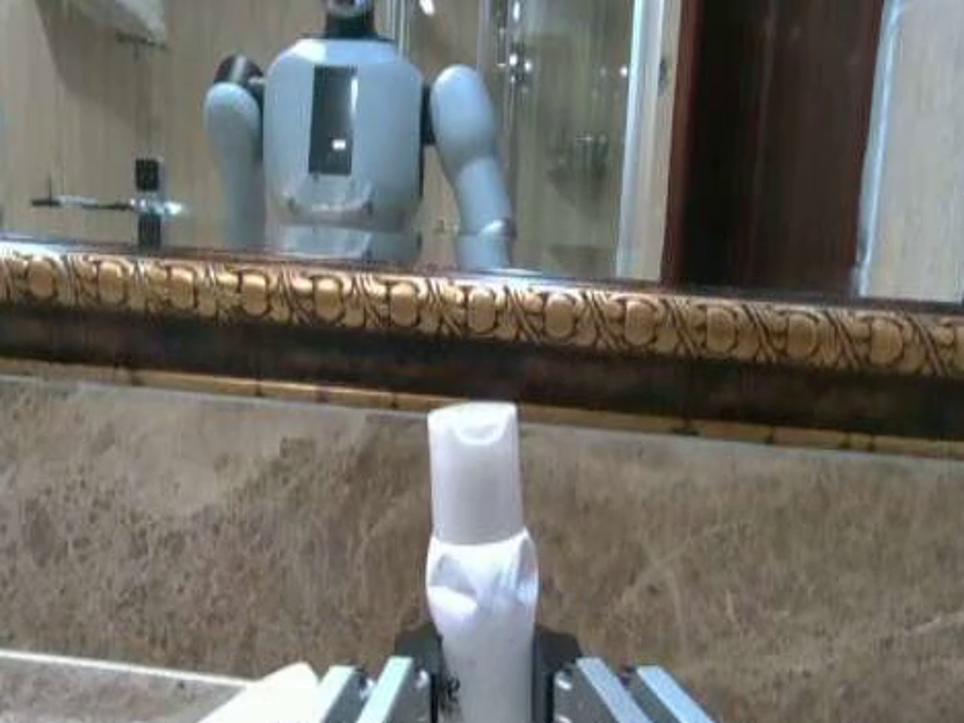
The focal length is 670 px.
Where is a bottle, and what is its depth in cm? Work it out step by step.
Location: (482, 574)
Endpoints: (426, 565), (537, 565)
Size in the image = 537 - 426 = 111 px
True size ~ 3.5 cm
Depth = focal length * true size / size in the image = 670 * 3.5 / 111 = 21.1 cm
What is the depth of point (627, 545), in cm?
35.1
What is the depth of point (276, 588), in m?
0.369
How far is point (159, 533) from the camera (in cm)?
37.2
